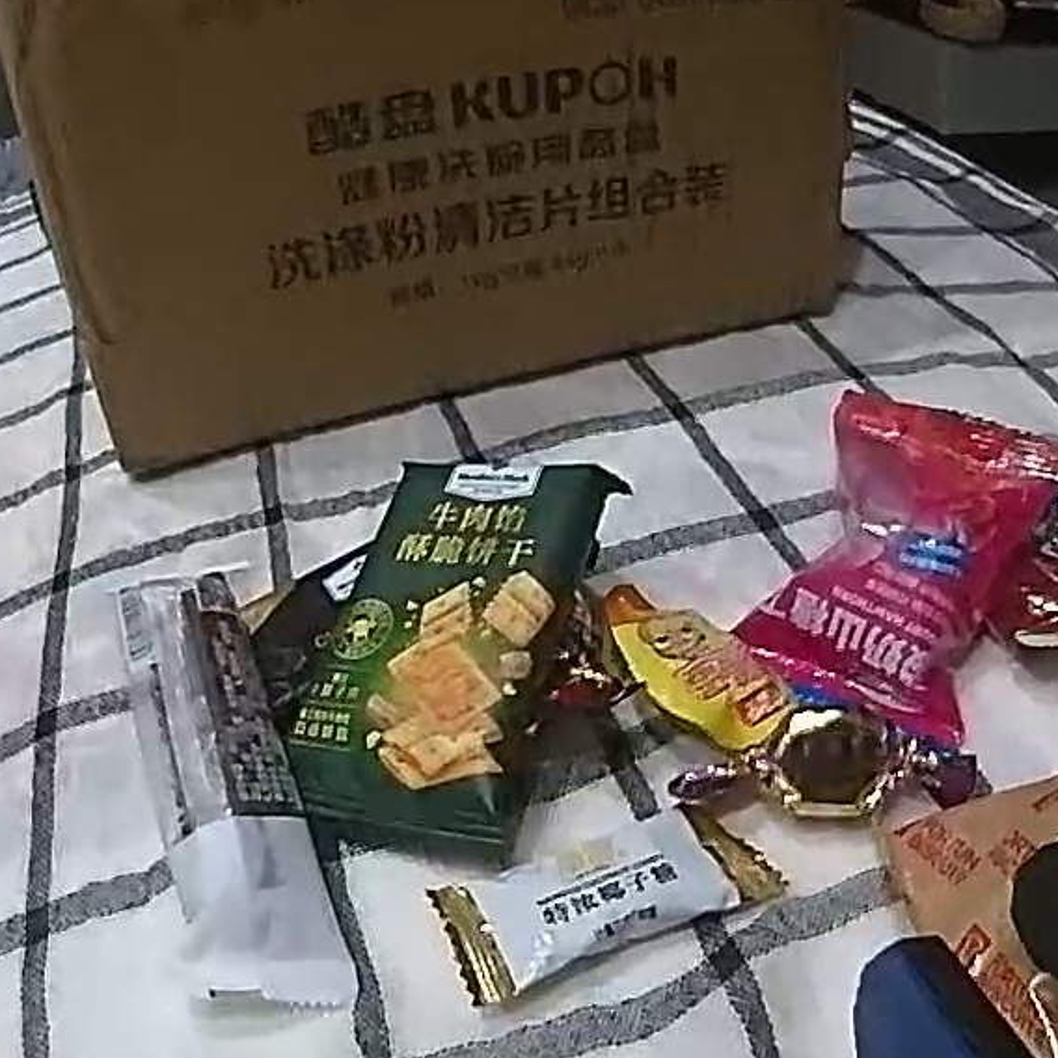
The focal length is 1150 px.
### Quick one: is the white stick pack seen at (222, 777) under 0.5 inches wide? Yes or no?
No.

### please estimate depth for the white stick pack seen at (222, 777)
209 millimetres.

